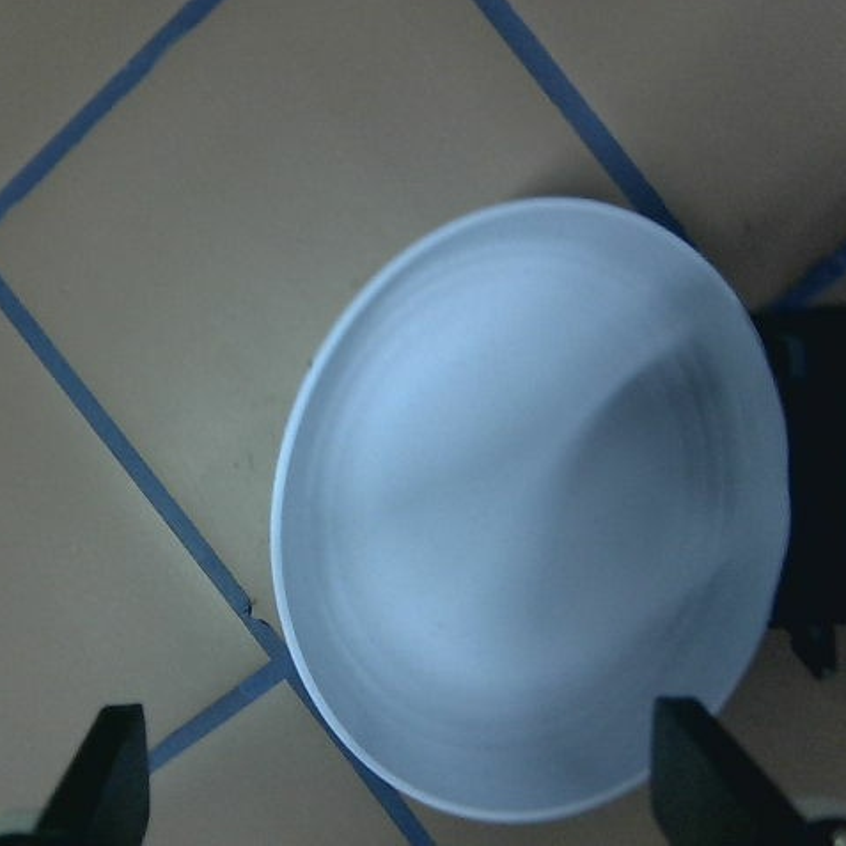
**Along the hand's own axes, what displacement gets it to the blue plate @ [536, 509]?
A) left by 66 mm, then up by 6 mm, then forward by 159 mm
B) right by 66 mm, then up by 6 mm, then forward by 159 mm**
B

